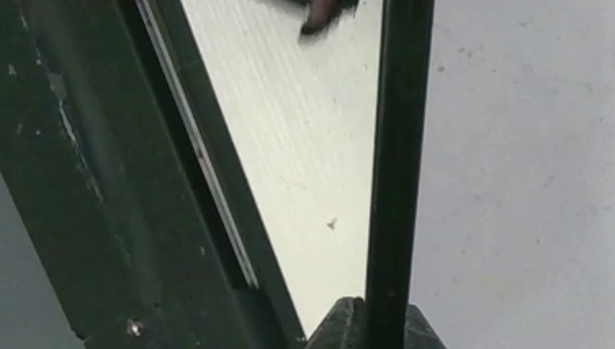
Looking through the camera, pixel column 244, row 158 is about 34.6 centimetres away.
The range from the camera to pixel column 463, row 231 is 29.3 centimetres.
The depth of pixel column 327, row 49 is 30.6 centimetres.
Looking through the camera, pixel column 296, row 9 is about 11.1 centimetres away.
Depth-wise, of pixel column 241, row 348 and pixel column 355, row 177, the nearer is pixel column 355, row 177.
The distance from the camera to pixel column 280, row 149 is 33.3 centimetres.
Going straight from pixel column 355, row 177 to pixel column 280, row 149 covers 4.0 centimetres.
